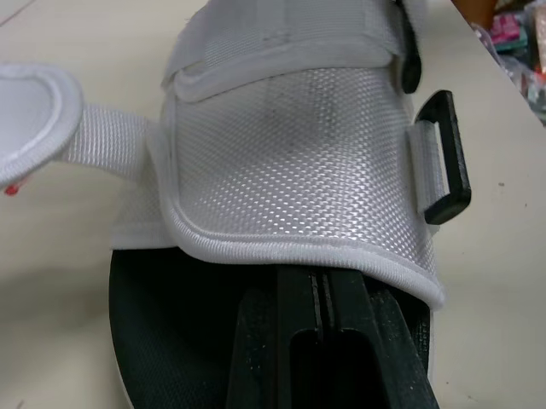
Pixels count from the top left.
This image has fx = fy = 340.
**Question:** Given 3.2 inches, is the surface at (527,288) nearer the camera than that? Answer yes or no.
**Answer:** no

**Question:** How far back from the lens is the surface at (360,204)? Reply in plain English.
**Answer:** About 2.9 inches.

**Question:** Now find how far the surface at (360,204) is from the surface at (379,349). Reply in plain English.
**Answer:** It's about 1.2 inches.

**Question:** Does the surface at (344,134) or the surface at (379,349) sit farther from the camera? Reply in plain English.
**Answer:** It's the surface at (344,134).

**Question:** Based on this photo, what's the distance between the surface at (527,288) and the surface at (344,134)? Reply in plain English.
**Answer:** 3.1 inches or so.

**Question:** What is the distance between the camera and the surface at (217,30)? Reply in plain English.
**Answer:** About 3.7 inches.

